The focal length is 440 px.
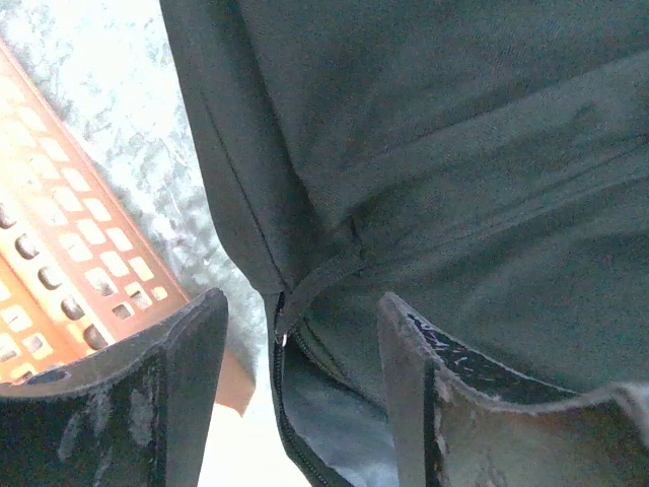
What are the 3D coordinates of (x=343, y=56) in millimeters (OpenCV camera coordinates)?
(7, -74, 173)

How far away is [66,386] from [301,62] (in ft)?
0.472

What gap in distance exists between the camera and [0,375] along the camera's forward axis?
222mm

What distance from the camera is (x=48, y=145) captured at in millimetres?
239

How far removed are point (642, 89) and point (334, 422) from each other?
0.192 meters

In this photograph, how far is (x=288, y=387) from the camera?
0.645 feet

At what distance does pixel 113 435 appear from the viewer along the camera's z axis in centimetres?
6.6

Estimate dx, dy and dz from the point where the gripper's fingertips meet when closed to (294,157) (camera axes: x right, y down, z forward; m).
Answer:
(-0.005, -0.054, 0.031)

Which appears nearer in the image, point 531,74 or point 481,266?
point 531,74

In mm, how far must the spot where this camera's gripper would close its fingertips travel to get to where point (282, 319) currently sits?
37

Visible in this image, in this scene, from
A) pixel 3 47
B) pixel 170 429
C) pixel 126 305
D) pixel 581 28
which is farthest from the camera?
pixel 3 47

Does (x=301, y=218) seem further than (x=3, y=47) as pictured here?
No

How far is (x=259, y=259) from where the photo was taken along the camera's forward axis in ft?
0.609

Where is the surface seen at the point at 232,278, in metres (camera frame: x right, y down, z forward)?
(-0.057, 0.022, 0.271)

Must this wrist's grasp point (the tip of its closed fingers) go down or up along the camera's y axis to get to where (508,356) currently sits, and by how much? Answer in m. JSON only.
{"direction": "down", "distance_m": 0.040}

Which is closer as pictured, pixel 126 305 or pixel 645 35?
pixel 645 35

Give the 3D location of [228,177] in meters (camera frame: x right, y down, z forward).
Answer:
(-0.040, -0.027, 0.181)

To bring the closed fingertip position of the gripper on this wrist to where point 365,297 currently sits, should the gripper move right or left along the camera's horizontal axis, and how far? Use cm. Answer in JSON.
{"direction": "right", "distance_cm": 2.7}

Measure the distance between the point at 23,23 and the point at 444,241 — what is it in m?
0.279

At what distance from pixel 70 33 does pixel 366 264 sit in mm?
230

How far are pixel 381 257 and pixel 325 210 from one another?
3.6 centimetres

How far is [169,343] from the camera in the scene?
0.094m

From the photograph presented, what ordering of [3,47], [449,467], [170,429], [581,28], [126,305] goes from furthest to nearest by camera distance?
[3,47], [126,305], [581,28], [170,429], [449,467]

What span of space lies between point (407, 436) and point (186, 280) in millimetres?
204

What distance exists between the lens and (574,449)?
4.1cm

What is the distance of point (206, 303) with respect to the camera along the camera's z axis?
4.85 inches

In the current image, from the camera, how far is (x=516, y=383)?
74 mm
